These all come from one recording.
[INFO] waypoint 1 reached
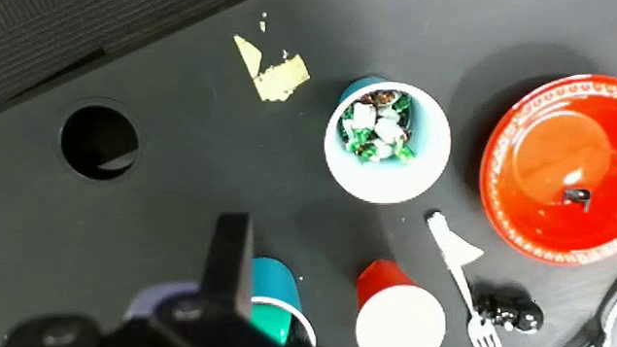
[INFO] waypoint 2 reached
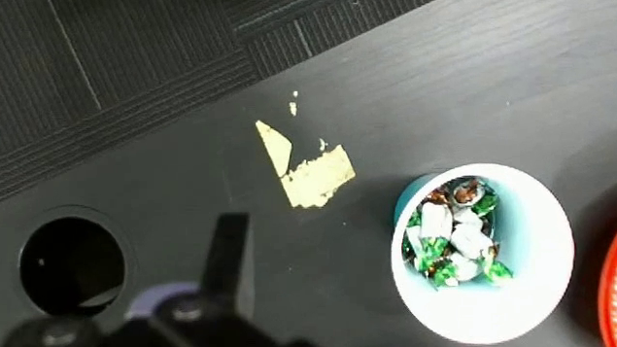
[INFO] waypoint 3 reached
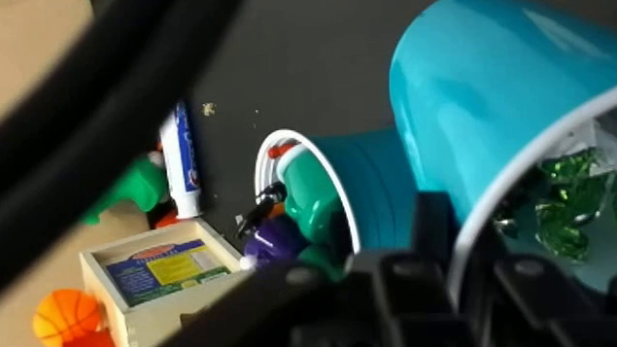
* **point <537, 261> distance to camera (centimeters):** 13
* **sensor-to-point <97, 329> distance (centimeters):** 72
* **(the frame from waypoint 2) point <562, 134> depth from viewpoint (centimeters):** 50
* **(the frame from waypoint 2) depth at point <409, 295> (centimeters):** 42
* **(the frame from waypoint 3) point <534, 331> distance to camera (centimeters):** 11
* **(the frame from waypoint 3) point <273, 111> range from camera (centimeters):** 60
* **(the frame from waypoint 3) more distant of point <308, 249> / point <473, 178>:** point <308, 249>
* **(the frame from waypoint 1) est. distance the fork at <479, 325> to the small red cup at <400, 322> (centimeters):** 16
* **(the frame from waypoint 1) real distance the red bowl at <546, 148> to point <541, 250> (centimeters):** 10
